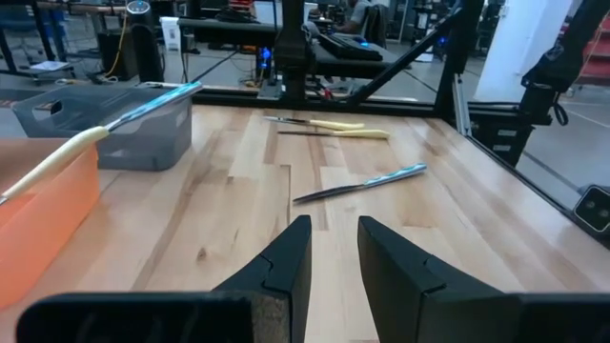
Toward the grey bin at (147, 144), the orange bin at (43, 215) must move in the image in this vertical direction: up.
Camera depth of the grey bin at (147, 144) relative to the orange bin at (43, 215): farther.
The sideways direction that takes the gripper away from the orange bin at (43, 215) is right.
Compared with the jaws, the grey bin at (147, 144) is further to the left in the image.
